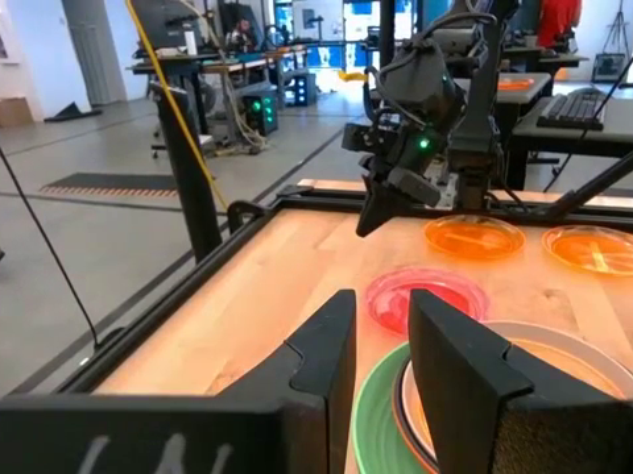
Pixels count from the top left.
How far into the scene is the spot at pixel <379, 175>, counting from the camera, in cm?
52.3cm

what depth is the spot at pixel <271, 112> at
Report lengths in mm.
5173mm

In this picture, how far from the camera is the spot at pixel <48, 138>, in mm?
5574mm

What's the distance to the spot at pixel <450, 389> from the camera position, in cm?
7.4cm

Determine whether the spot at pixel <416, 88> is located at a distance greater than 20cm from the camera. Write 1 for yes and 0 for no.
1

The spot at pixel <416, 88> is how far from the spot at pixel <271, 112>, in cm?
496.0cm

